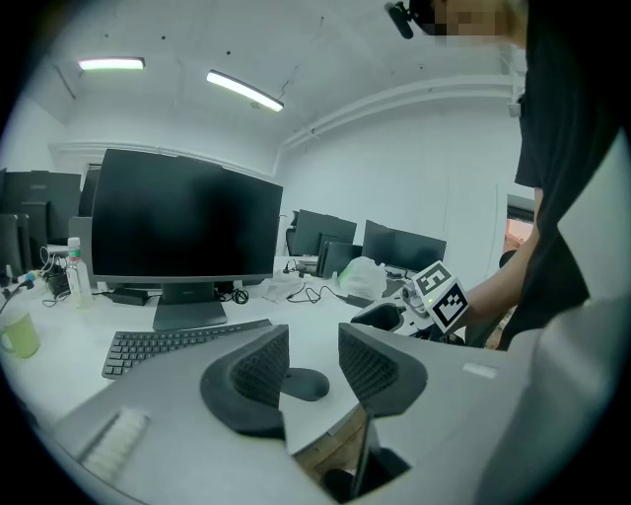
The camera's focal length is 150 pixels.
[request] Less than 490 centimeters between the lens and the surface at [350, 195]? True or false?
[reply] true
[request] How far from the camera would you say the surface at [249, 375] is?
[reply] 6.4 centimeters
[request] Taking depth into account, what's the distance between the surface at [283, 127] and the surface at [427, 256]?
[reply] 348.7 centimeters
